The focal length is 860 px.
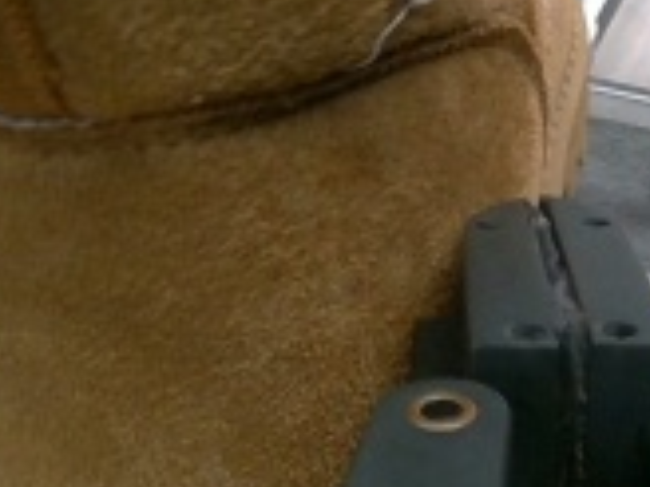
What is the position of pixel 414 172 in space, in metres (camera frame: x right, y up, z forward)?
(0.010, 0.008, 0.097)

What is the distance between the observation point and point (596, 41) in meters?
1.754

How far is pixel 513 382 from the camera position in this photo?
7.7cm

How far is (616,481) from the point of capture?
0.077m

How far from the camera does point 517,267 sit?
0.298 feet

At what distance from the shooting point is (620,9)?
6.166ft

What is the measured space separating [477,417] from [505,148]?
5.0 centimetres

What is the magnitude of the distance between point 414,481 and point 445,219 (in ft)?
0.158

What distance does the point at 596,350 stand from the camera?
77mm

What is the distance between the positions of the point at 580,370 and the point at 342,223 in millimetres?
31

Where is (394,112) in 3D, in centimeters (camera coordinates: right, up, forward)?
(0.8, 1.4, 9.2)

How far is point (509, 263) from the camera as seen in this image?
0.300 feet

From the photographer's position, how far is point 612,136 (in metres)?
1.549

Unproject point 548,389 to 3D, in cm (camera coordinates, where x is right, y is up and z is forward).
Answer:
(2.0, -1.3, 7.7)

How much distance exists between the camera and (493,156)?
0.108 meters
